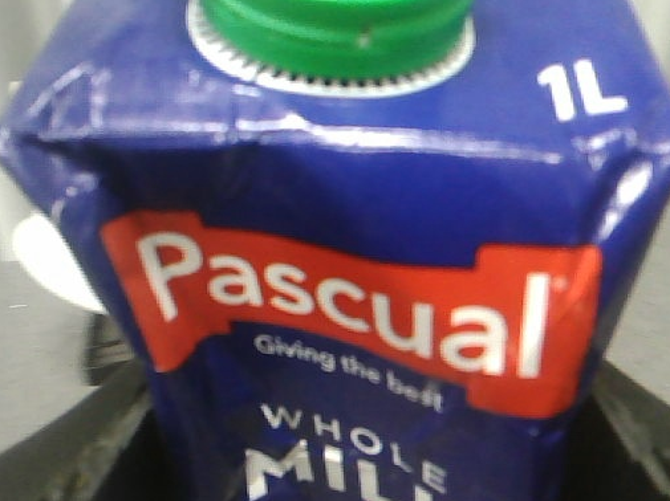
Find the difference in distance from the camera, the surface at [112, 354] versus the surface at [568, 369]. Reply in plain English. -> In this image, the surface at [112, 354] is behind the surface at [568, 369] by roughly 14.8 inches.
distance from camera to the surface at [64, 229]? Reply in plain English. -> The depth of the surface at [64, 229] is 2.5 inches.
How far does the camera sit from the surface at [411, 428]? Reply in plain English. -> Relative to the camera, the surface at [411, 428] sits at a depth of 3.0 inches.
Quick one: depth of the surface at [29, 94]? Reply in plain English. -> From where the picture was taken, the surface at [29, 94] is about 2.4 inches away.
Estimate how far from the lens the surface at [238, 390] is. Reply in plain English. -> Looking through the camera, the surface at [238, 390] is about 3.1 inches away.
